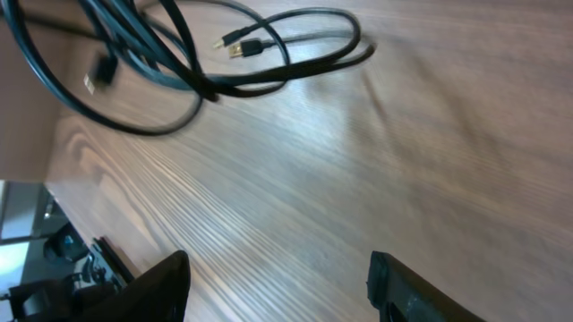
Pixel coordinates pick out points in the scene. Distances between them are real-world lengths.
Q1. So how far is the point at (209, 14) from the point at (110, 94)?
A1. 31.6 centimeters

Q2. So how far is the point at (523, 126) from the point at (470, 30)?
A2. 8.8 centimeters

Q3. So how far is the point at (457, 90) from the point at (59, 284)?
A3. 57.8 centimeters

Q4. What's the range from the camera to the point at (209, 14)?
A4. 43.0 centimeters

Q5. Estimate how far from the lens the point at (470, 30) is.
A5. 23.6 centimeters

